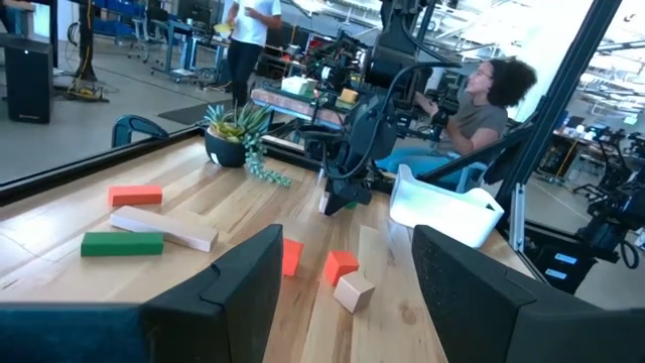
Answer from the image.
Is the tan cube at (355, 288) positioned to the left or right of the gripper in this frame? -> right
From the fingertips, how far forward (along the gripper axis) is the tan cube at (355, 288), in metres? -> 0.198
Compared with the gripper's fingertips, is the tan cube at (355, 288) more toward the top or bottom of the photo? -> Bottom
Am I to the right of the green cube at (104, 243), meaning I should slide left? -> Yep
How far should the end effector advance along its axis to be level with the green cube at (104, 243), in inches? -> 7.7
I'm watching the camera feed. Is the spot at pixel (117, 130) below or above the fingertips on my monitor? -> Above
